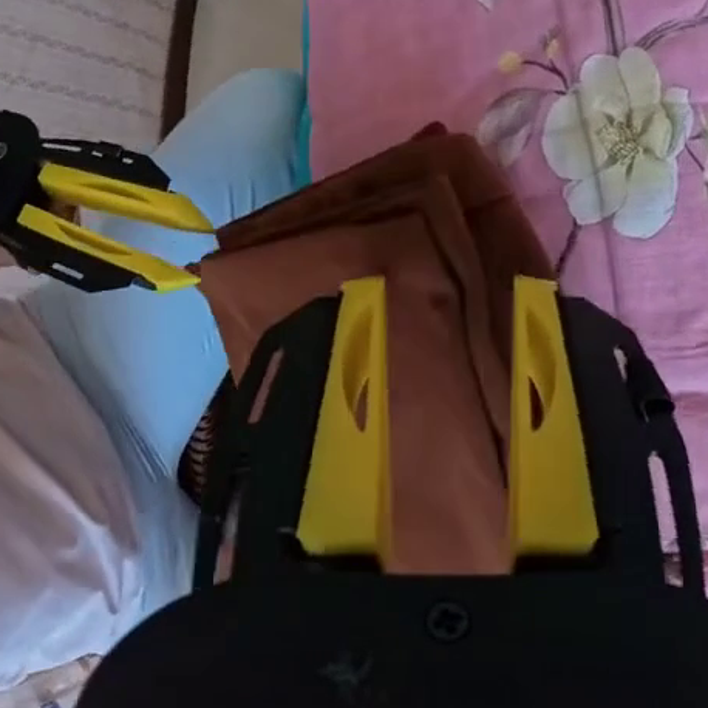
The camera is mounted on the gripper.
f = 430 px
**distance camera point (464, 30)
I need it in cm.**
18.9

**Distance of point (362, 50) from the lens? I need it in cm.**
23.5

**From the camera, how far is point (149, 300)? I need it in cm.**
36.2

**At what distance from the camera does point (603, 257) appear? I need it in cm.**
17.3

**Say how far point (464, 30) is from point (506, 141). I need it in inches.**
2.9

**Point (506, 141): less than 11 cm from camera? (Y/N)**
N

